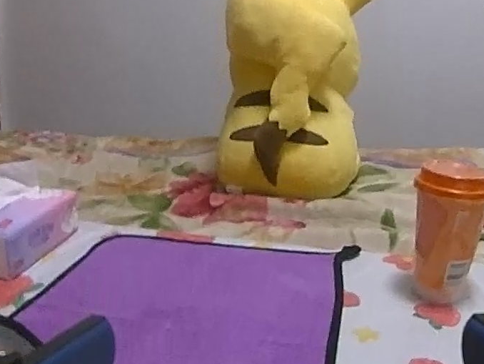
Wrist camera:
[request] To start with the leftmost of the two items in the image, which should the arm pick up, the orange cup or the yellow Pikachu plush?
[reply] the yellow Pikachu plush
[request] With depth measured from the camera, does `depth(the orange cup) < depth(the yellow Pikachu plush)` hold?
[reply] yes
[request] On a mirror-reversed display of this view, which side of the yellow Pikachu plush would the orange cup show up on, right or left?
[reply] left
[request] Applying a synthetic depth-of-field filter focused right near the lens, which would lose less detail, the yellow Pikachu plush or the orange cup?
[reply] the orange cup
